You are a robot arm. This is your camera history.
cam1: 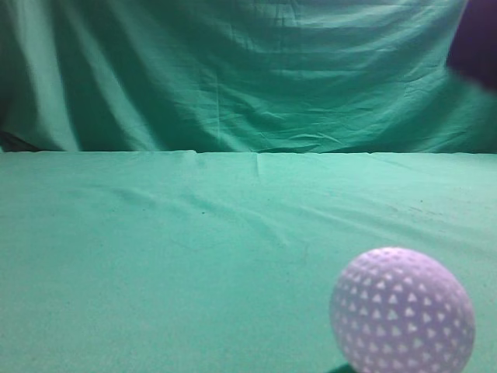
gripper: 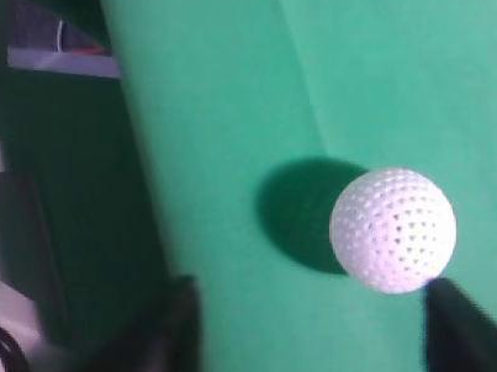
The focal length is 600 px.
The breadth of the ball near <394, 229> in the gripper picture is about 0.040 metres.
